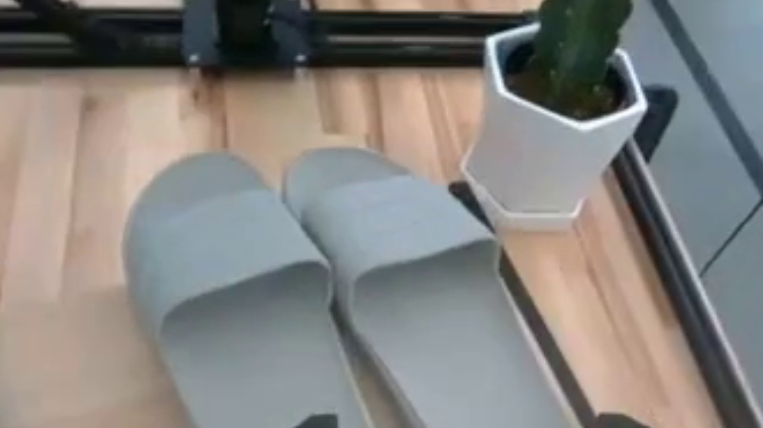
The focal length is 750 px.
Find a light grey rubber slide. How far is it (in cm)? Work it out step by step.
Location: (424, 304)
Endpoints: (367, 351), (503, 287)
Apparent size = sqrt((503 - 367)^2 + (351 - 287)^2) = 150 px
Real size ≈ 8.6 cm
Depth = focal length * real size / apparent size = 750 * 8.6 / 150 = 43.0 cm
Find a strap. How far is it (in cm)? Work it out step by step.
Location: (213, 246)
Endpoints: (125, 270), (311, 242)
Apparent size = sqrt((311 - 125)^2 + (270 - 242)^2) = 188 px
Real size ≈ 10.2 cm
Depth = focal length * real size / apparent size = 750 * 10.2 / 188 = 40.7 cm
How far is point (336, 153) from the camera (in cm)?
48.1
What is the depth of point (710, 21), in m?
2.505
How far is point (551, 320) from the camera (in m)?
0.655
